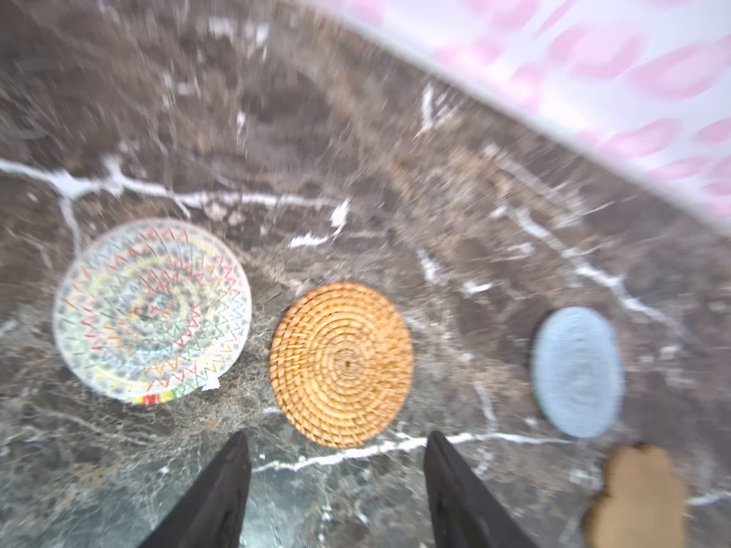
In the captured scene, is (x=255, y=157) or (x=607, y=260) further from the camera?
(x=607, y=260)

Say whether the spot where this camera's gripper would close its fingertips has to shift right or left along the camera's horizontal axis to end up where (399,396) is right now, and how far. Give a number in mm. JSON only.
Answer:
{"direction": "right", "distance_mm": 34}

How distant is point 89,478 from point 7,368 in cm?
7.3

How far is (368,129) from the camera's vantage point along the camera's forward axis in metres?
0.255

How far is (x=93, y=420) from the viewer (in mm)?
162

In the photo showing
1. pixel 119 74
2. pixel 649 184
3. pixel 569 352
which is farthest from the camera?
pixel 649 184

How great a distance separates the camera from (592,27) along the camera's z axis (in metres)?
0.279

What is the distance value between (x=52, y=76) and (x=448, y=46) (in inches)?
12.51

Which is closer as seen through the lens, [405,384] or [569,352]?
[405,384]

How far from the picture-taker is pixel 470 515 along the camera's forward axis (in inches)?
2.62

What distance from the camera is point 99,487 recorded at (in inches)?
6.28

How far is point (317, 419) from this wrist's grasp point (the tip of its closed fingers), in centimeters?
12.3

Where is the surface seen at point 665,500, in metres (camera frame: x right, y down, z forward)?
(0.281, 0.200, 0.321)

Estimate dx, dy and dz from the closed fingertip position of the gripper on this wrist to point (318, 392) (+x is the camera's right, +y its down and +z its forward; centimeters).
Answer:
(-2.3, 2.6, 11.6)

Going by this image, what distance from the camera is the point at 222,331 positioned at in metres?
0.189

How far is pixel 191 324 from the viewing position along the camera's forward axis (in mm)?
183

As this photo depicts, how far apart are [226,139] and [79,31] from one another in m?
0.109

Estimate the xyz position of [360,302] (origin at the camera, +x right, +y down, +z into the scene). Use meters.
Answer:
(-0.005, 0.020, 0.230)

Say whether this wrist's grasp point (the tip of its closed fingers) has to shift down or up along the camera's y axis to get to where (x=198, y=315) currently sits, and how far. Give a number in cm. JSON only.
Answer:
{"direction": "up", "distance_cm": 2.6}

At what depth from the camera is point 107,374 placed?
0.162m

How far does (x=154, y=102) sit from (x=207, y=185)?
0.204ft

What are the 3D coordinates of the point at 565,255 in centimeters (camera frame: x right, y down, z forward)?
(19.4, -1.7, 32.3)

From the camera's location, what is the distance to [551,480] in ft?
0.922

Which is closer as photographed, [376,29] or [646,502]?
[376,29]

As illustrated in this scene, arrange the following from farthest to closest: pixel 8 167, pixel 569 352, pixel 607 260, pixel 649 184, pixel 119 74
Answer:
1. pixel 649 184
2. pixel 607 260
3. pixel 569 352
4. pixel 119 74
5. pixel 8 167

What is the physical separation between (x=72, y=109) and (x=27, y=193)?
0.057m

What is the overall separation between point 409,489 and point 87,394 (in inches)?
8.68
